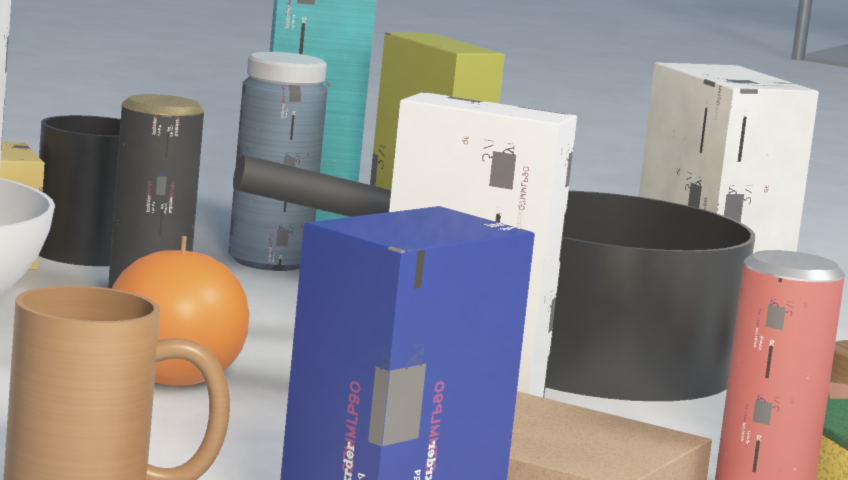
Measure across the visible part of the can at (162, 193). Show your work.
True size ≈ 5.2 cm
Edges: (115, 189), (196, 196)
Apparent size = √((196 − 115)² + (196 − 189)²) = 81 px
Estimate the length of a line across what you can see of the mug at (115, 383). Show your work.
True size ≈ 10.1 cm
Edges: (10, 383), (226, 383)
Apparent size = 226 − 10 = 216 px
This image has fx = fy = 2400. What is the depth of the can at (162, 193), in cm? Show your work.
Depth = focal length × true size ÷ apparent size = 2400 × 5.2 ÷ 81 = 154.1 cm
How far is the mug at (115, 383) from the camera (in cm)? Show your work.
Depth = focal length × true size ÷ apparent size = 2400 × 10.1 ÷ 216 = 112.2 cm
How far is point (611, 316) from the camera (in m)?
1.445
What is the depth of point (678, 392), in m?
1.467
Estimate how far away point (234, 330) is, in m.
1.369
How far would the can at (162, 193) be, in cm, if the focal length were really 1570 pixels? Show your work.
Depth = focal length × true size ÷ apparent size = 1570 × 5.2 ÷ 81 = 100.8 cm
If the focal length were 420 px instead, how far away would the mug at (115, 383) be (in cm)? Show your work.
Depth = focal length × true size ÷ apparent size = 420 × 10.1 ÷ 216 = 19.6 cm
